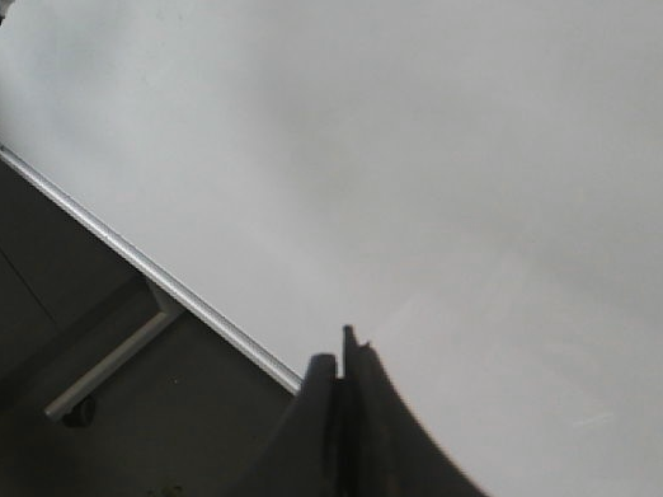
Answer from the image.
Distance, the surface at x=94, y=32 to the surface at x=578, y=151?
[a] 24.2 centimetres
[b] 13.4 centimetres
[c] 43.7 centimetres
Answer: [c]
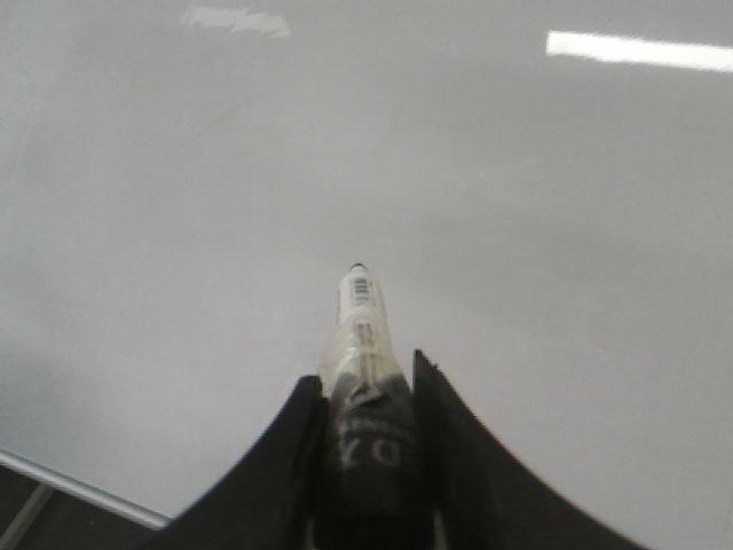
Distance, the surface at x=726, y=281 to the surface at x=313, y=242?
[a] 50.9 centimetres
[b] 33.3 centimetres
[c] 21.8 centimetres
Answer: [c]
